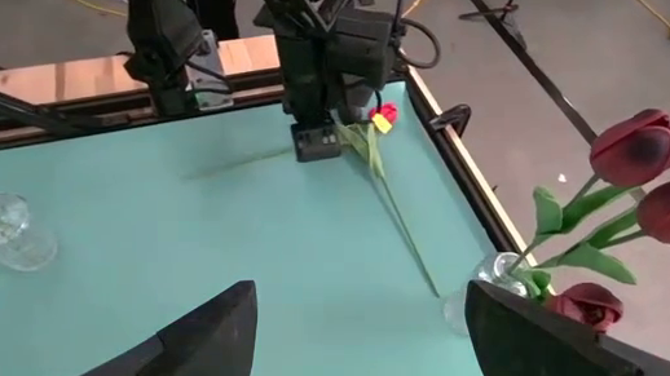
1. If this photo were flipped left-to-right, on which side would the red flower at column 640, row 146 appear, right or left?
Left
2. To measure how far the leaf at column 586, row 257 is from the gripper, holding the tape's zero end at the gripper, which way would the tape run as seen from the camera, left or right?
Right
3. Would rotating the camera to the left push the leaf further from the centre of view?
Yes
